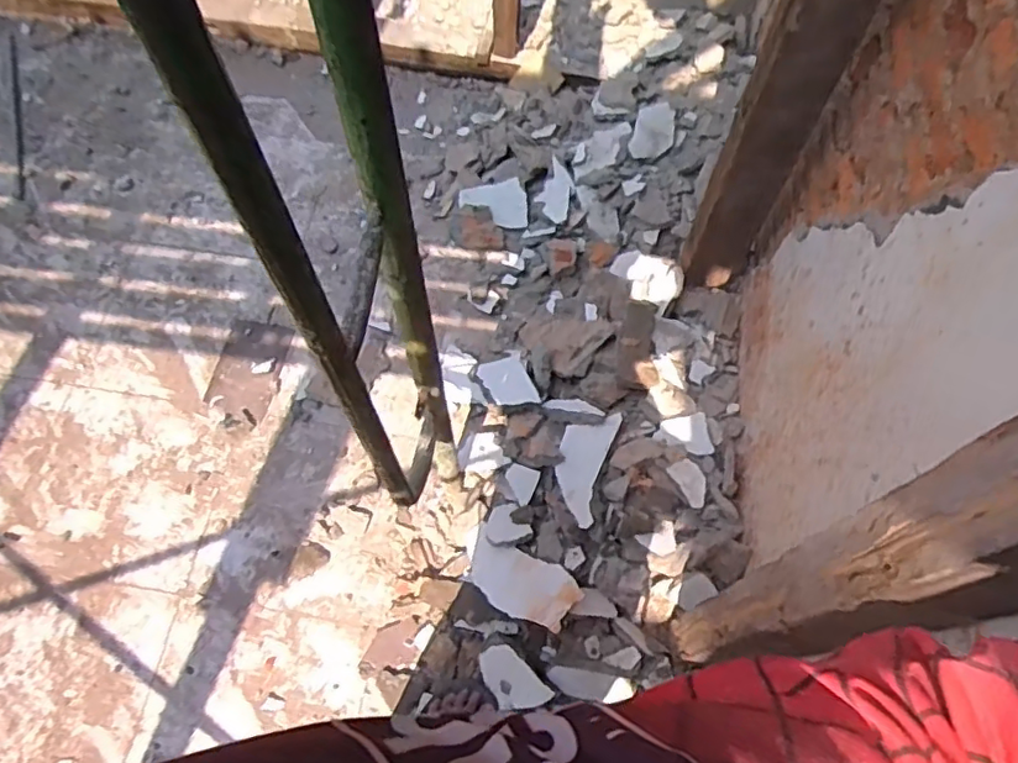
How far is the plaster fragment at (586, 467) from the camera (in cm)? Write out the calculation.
Edges: (614, 413), (581, 529)
True span ≈ 24.0 cm
Span in pixels = √((614 − 581)² + (529 − 413)²) = 121 px
Focal length ≈ 700 px
Distance from the camera = focal length × true span ÷ span in pixels = 700 × 24.0 ÷ 121 = 138.8 cm
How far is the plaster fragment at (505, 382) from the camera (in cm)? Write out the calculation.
Edges: (477, 367), (541, 400)
True span ≈ 15.6 cm
Span in pixels = √((541 − 477)² + (400 − 367)²) = 72 px
Distance from the camera = focal length × true span ÷ span in pixels = 700 × 15.6 ÷ 72 = 151.7 cm
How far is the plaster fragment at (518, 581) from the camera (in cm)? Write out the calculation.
Edges: (472, 548), (581, 598)
True span ≈ 22.9 cm
Span in pixels = √((581 − 472)² + (598 − 548)²) = 120 px
Distance from the camera = focal length × true span ÷ span in pixels = 700 × 22.9 ÷ 120 = 133.6 cm
